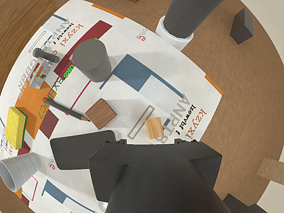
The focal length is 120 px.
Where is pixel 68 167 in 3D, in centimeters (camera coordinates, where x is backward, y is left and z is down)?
(-18.6, 15.5, 12.9)

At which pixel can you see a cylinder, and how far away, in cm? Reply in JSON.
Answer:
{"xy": [92, 60], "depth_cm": 14.3}

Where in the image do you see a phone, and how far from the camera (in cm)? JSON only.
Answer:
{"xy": [78, 148], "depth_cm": 19.2}

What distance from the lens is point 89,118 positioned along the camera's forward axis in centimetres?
17.2

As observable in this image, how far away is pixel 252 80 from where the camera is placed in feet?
3.764

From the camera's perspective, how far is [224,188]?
100.7 centimetres

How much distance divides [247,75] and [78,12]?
192.8 centimetres

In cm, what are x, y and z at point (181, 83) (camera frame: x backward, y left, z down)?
(-23.4, -8.5, -4.9)

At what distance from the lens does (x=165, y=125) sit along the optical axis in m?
0.225

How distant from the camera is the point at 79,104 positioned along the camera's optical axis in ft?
0.671

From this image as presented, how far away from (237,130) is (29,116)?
1.692 meters

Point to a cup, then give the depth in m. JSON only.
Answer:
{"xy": [29, 164], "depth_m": 0.139}

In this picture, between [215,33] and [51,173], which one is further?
[215,33]

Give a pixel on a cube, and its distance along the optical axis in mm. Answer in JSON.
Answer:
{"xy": [101, 113], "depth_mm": 174}

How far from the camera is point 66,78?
202 mm

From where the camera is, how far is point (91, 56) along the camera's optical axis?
0.143 metres

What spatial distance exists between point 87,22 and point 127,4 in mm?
1186

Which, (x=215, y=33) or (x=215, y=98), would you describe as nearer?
(x=215, y=98)

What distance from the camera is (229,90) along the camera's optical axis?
105.0 cm

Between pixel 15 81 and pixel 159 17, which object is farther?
pixel 159 17

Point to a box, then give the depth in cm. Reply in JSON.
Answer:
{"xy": [38, 73], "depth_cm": 16.6}

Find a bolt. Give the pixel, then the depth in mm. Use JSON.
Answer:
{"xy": [45, 55], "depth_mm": 177}

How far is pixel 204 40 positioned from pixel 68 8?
1.335 metres
